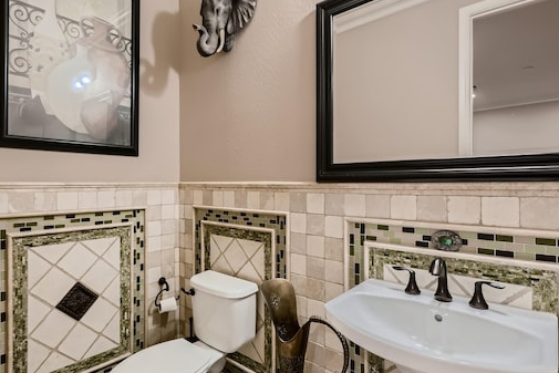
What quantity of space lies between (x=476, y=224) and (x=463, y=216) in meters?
0.04

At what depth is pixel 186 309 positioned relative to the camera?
2002 millimetres

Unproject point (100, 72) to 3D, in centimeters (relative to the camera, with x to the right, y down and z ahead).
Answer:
(-97, -61, 168)

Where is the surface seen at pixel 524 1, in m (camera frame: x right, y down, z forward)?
(0.73, -0.56, 0.98)

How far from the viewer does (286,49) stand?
1.53m

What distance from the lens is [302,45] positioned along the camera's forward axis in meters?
1.47

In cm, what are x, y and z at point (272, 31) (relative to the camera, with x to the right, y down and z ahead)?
(-4, -77, 158)

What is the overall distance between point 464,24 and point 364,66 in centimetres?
36

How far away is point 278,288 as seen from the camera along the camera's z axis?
1.38 m

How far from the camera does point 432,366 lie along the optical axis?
0.74 meters

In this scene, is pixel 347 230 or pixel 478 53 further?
pixel 347 230

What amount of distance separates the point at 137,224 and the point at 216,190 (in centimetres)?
51

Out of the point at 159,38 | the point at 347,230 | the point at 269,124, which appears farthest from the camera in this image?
the point at 159,38

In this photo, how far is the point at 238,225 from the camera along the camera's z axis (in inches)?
67.0

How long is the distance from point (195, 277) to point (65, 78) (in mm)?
1205

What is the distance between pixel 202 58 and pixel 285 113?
757mm

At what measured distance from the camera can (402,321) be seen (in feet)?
3.50

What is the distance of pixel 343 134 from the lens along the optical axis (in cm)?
135

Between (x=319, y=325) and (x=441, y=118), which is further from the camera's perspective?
(x=319, y=325)

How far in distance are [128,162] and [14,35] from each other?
0.75m

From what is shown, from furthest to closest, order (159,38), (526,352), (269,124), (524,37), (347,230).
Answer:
(159,38), (269,124), (347,230), (524,37), (526,352)

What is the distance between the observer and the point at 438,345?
100 centimetres
